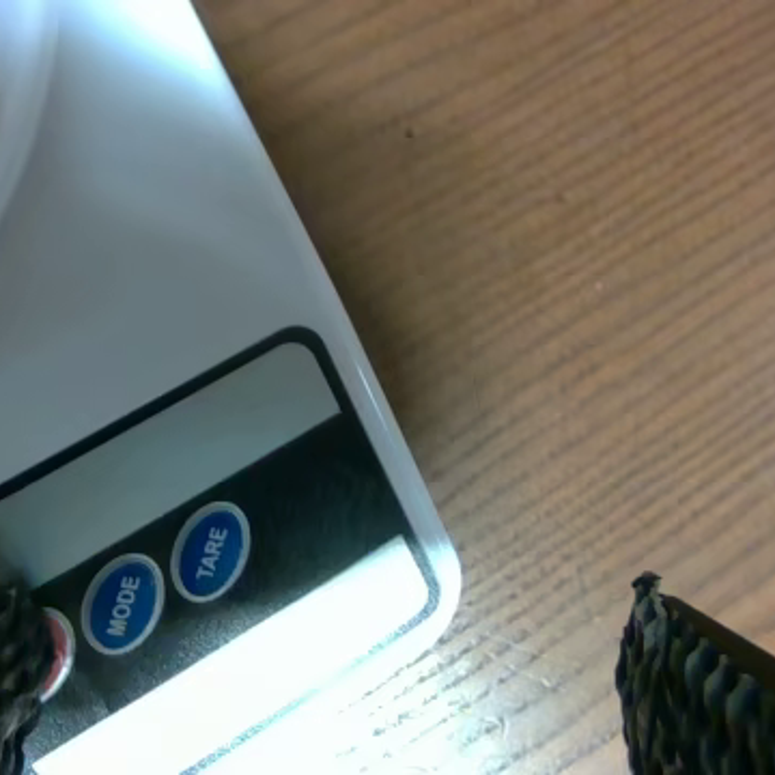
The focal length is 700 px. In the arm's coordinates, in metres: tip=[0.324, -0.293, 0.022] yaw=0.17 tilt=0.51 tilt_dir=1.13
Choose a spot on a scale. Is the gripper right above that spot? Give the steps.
Scale: at (11, 373)
Spot straight below the gripper: (307, 602)
Offset right in the picture ≈ -0.041 m
Offset up in the picture ≈ 0.035 m
Picture right, in the arm's axes = (cos(yaw), sin(yaw)) = (cos(0.17), sin(0.17)) = (0.986, 0.169)
Picture up, in the arm's axes = (-sin(yaw), cos(yaw)) = (-0.169, 0.986)
Move = offset right × picture right + offset up × picture up = -0.041 × (0.986, 0.169) + 0.035 × (-0.169, 0.986) = (-0.046, 0.028) m
New position = tip + move = (0.324, -0.293) + (-0.046, 0.028) = (0.278, -0.265) m
Distance to move = √((-0.046)² + 0.028²) = 0.054 m
Lined up (within 0.02 m)? 0.054 ≥ 0.02, so no
